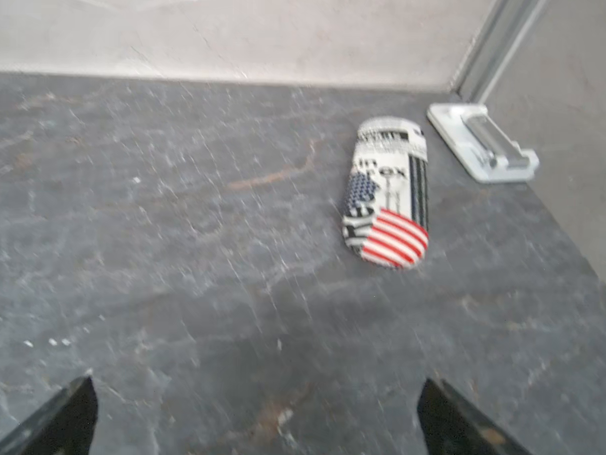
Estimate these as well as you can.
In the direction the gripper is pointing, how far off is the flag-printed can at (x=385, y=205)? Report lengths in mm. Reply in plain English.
Along where the gripper points, the separation between its tips and the flag-printed can at (x=385, y=205) is 154 millimeters.
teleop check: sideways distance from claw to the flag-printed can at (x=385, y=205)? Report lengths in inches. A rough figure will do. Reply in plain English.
Taken left-right from the claw, the flag-printed can at (x=385, y=205) is located 3 inches to the right.
